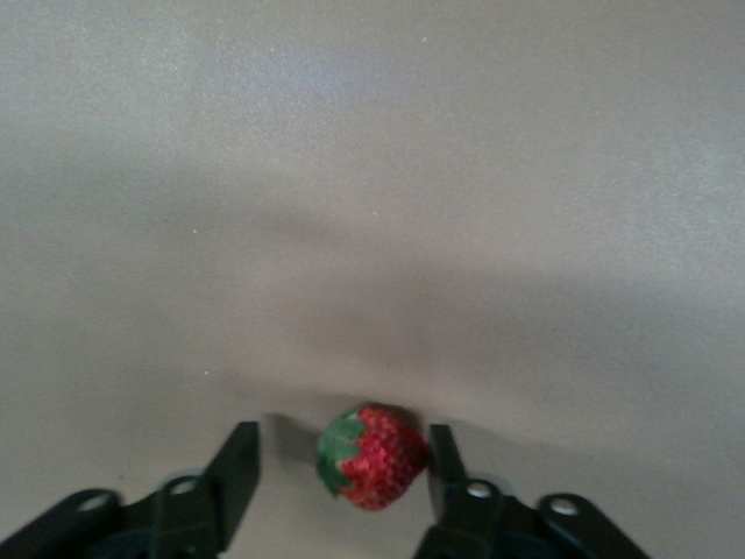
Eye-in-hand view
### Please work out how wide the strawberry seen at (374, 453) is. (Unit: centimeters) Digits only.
3.2

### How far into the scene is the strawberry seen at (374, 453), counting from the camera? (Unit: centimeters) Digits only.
13.8

